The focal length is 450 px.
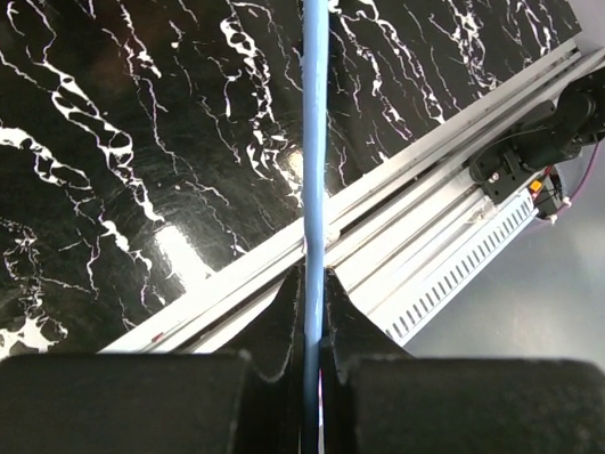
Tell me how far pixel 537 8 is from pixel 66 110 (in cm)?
66.0

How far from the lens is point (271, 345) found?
8.4cm

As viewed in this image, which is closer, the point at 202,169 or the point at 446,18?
the point at 202,169

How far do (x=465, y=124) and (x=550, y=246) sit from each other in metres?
0.205

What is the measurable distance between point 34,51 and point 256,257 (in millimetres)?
246

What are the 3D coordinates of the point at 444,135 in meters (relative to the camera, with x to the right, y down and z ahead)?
(0.175, -0.112, 0.534)

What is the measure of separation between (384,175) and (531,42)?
356mm

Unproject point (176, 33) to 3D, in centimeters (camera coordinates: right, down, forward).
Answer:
(-11.6, -17.8, 40.9)

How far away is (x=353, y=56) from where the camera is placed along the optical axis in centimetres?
49.0

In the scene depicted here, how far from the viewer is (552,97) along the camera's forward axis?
637 mm

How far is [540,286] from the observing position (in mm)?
562

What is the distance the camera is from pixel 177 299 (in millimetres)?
379

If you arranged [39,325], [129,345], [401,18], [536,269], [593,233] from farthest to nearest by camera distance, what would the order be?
[593,233] > [536,269] > [401,18] > [129,345] > [39,325]

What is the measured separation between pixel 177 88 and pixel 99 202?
12.3 centimetres

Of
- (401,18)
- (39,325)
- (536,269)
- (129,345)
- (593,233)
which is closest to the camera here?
(39,325)

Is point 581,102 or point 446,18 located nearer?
point 581,102

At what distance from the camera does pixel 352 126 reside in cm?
47.6

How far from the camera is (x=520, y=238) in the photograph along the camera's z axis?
55.9 cm

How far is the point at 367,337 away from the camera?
0.289 ft

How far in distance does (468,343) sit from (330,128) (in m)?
0.288

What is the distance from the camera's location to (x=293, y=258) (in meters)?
0.430

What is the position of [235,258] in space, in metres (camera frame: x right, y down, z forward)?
(-0.060, 0.028, 0.403)

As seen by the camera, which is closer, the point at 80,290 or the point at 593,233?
the point at 80,290
